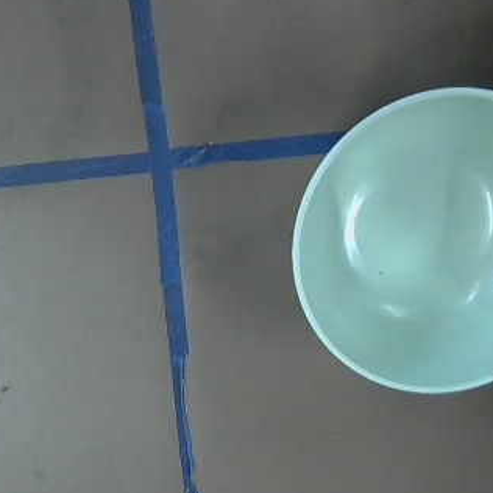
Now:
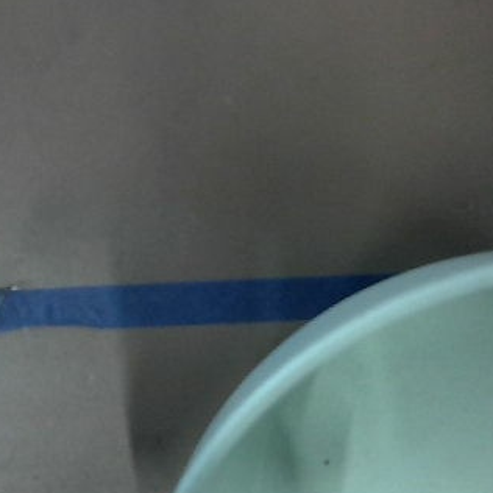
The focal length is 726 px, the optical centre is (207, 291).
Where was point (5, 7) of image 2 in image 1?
[209, 18]
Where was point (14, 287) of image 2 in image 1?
[211, 143]
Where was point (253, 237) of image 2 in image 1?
[316, 114]
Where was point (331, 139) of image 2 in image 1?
[348, 68]
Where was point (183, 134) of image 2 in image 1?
[284, 69]
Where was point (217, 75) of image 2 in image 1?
[299, 42]
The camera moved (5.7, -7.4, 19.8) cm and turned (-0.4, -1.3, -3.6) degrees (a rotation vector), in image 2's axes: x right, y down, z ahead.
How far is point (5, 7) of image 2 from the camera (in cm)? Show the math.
In image 1: (209, 18)
Lens distortion: small
Without the rotation = (209, 18) rotated by (0.4, 1.3, 3.6) degrees = (243, 13)
Shift in x = 243 - 5 = 238 px
Pixels from centre = 243 - 207 = 36 px
Depth = (focal length · move right - pixels from centre · move ahead) / shift = (726 · 5.7 - 36 · 19.8) / 238 = (4138.2 - 712.8) / 238 = 3425.4 / 238 = 14.4 cm
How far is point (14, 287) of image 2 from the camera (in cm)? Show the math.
In image 1: (211, 143)
Lens distortion: small
Without the rotation = (211, 143) rotated by (0.4, 1.3, 3.6) degrees = (237, 139)
Shift in x = 237 - 14 = 223 px
Pixels from centre = 237 - 207 = 30 px
Depth = (focal length · move right - pixels from centre · move ahead) / shift = (726 · 5.7 - 30 · 19.8) / 223 = (4138.2 - 594) / 223 = 3544.2 / 223 = 15.9 cm
